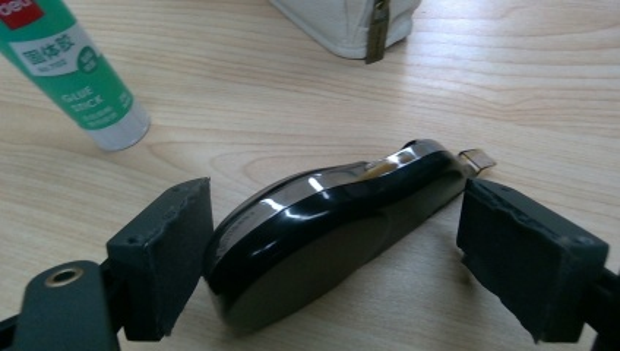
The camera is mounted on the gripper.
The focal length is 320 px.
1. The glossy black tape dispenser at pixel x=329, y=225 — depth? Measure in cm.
7.1
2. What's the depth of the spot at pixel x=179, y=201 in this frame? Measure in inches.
3.0
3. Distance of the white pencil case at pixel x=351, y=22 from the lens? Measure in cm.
13.8
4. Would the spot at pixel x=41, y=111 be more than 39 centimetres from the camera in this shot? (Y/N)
N
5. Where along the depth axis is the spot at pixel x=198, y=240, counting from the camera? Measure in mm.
82
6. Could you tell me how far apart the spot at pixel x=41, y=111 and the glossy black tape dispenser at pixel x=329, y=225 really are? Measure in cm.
17.0
